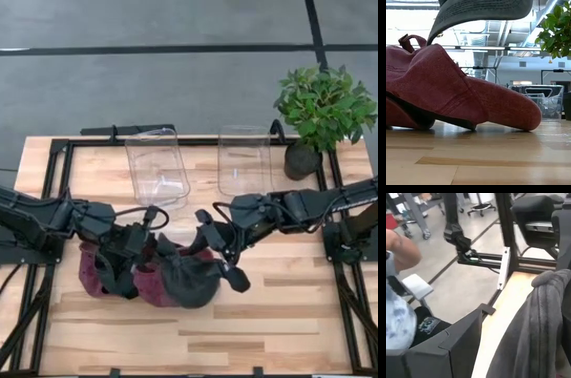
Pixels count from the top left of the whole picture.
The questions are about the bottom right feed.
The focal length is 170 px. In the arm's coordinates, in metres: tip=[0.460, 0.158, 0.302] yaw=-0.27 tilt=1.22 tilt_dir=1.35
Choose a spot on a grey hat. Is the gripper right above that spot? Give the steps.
Grey hat: at (536, 322)
Going straight down, the gripper lands at: (519, 314)
Error right in the image ≈ 0.010 m
Error up in the image ≈ -0.014 m
Image right, in the arm's axes = (cos(yaw), sin(yaw)) = (cos(-0.27), sin(-0.27)) = (0.964, -0.267)
Image up, in the arm's axes = (-sin(yaw), cos(yaw)) = (0.267, 0.964)
Move = error right * image right + error up * image up = 0.010 * (0.964, -0.267) + (-0.014) * (0.267, 0.964) = (0.006, -0.016) m
Goal = tip + move = (0.460, 0.158) + (0.006, -0.016) = (0.466, 0.142) m
Length of the move = sqrt(0.006^2 + (-0.016)^2) = 0.017 m
Lined up (within 0.02 m)? 0.017 < 0.02, so yes
